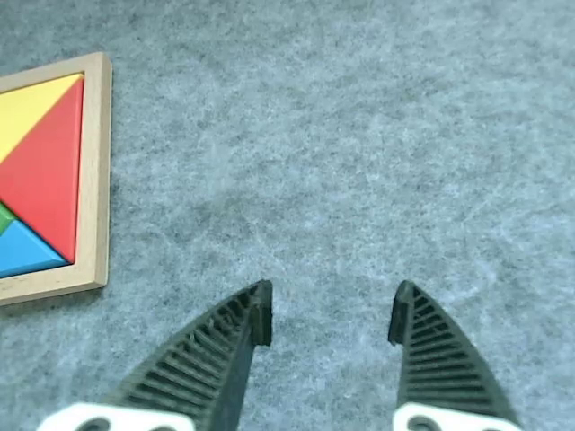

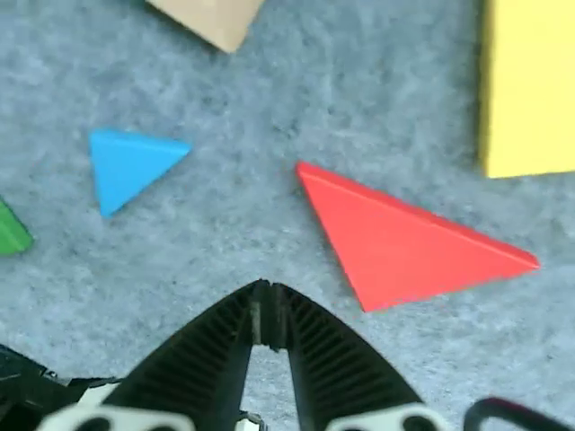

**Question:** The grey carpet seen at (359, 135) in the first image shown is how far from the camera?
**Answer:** 172 millimeters.

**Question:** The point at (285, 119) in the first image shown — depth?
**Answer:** 181 millimeters.

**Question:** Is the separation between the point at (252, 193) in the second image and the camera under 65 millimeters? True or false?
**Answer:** False.

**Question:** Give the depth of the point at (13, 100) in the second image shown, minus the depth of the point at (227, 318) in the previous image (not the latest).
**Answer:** 34 millimeters.

